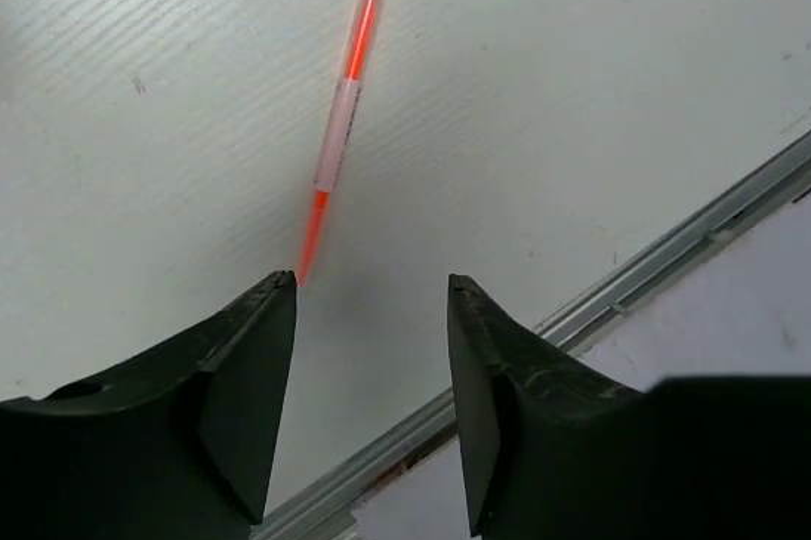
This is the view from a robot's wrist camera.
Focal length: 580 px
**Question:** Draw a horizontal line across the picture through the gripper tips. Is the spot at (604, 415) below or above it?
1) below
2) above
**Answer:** 1)

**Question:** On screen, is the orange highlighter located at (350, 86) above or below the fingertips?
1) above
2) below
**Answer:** 1)

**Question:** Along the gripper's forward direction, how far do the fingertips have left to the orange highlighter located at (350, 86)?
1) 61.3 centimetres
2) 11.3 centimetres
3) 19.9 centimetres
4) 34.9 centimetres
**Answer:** 2)

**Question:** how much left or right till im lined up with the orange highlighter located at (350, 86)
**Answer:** left: 1.2 centimetres

